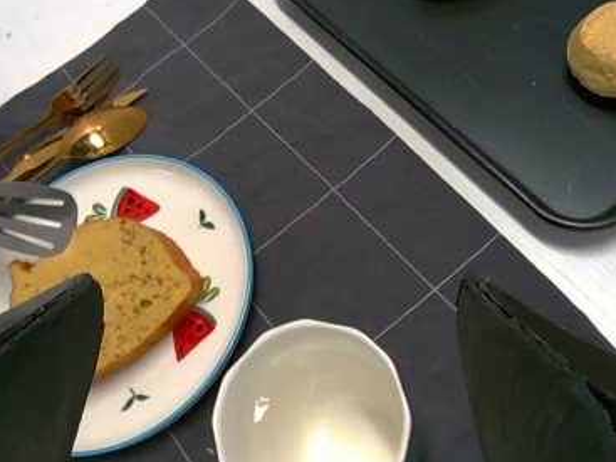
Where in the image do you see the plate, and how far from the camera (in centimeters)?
(190, 209), 45.5 centimeters

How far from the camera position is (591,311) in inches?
14.48

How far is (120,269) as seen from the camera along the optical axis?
0.417m

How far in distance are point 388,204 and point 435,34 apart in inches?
5.56

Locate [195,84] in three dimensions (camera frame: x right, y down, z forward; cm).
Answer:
(-8.8, -11.4, 51.1)

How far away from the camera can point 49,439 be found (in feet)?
0.387

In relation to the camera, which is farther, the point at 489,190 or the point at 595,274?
the point at 489,190

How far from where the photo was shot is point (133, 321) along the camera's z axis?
0.404 m

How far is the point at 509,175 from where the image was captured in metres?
0.413

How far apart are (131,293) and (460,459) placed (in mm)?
216

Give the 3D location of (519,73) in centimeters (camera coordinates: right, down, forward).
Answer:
(14.4, -10.7, 44.4)

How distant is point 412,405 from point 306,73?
25.3 cm

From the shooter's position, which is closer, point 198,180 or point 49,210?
point 49,210

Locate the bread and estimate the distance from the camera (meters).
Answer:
(123,284), 0.412 meters

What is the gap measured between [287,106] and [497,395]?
1.254 ft

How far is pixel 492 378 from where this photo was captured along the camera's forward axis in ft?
0.408

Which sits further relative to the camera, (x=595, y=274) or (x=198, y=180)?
(x=198, y=180)

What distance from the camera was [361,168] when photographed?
1.449 ft

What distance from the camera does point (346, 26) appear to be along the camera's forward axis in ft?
1.638
